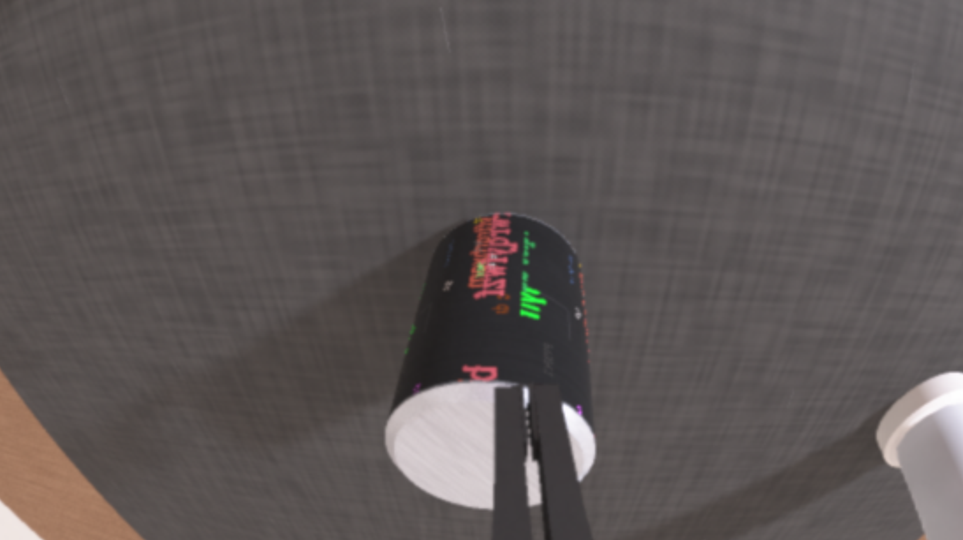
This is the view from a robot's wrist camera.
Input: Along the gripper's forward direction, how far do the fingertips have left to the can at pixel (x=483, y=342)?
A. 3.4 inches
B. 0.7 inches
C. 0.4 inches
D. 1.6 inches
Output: D
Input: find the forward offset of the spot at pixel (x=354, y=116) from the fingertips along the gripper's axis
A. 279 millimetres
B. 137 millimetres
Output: B
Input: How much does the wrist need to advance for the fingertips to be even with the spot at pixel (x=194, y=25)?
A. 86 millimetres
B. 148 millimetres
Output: B
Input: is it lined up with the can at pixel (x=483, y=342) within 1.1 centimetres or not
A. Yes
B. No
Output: B
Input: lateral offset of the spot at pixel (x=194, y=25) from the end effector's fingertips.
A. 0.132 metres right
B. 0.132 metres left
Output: B
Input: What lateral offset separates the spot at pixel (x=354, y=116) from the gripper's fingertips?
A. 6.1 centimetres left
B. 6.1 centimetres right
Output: A
